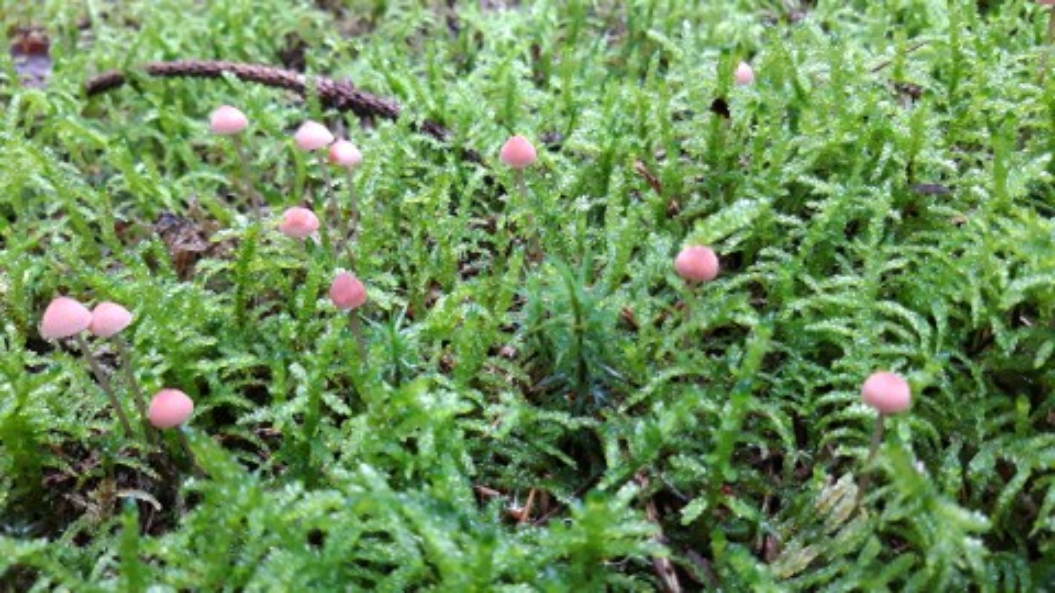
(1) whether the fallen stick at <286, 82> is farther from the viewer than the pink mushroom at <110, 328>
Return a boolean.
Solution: True
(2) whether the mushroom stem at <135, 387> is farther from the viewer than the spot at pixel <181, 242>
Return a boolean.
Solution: False
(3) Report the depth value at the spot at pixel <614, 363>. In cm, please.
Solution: 29.0
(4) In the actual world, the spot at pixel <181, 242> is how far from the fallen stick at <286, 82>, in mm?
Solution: 57
